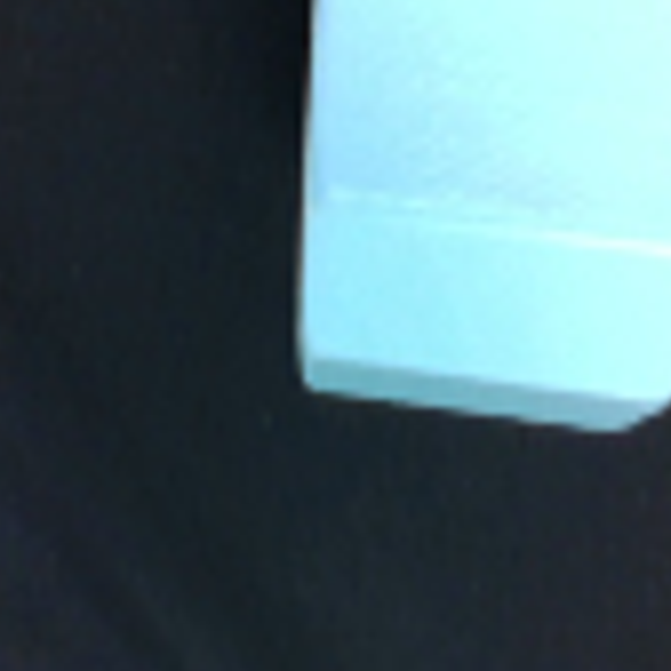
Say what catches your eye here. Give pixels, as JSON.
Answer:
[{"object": "pale blue-white gabled milk carton", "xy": [507, 155]}]

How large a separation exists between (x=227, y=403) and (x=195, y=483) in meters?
0.02

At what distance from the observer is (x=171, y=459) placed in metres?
0.20

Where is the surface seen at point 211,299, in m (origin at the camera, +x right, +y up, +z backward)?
(-0.024, 0.005, -0.191)

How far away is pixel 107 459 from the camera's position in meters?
0.20

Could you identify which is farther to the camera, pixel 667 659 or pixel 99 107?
pixel 667 659

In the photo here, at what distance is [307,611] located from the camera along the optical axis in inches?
8.91

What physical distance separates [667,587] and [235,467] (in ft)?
0.35

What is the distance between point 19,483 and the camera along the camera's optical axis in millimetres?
204

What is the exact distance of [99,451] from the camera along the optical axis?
0.20m

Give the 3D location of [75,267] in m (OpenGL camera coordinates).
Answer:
(-0.050, 0.010, -0.186)

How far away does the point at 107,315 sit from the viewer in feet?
0.63

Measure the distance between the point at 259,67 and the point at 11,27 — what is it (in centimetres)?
4.2

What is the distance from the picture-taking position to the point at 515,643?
23.5 cm

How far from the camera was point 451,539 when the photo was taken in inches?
8.70
